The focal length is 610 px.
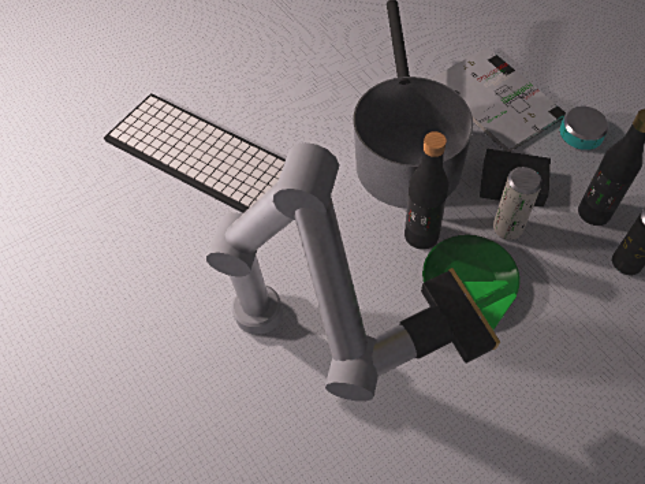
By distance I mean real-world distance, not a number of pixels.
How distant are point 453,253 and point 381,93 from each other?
31.2cm

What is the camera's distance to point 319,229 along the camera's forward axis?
649 mm

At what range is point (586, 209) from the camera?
1.016 meters

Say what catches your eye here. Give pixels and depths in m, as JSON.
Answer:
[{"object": "keyboard", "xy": [197, 152], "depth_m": 1.143}, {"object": "can", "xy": [644, 239], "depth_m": 0.887}, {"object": "bottle", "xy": [616, 171], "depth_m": 0.917}]

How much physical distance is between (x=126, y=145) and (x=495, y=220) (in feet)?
2.188

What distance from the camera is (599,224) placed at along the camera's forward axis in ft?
3.366

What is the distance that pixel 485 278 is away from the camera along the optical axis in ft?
3.216

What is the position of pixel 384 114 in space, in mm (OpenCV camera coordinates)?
(116, -232, 1138)

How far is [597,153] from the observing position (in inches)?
43.97

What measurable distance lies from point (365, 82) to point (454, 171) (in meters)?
0.323

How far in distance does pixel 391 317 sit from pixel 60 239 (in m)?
0.563

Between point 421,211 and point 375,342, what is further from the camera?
point 421,211

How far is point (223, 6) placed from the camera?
1386 mm

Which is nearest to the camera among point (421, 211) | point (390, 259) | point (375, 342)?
point (375, 342)

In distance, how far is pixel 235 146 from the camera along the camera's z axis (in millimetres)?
1148

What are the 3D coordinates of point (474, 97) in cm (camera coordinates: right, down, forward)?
(29.8, -27.9, 119.1)

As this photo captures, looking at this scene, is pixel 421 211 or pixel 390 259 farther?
pixel 390 259

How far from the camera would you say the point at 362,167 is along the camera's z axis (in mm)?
1058
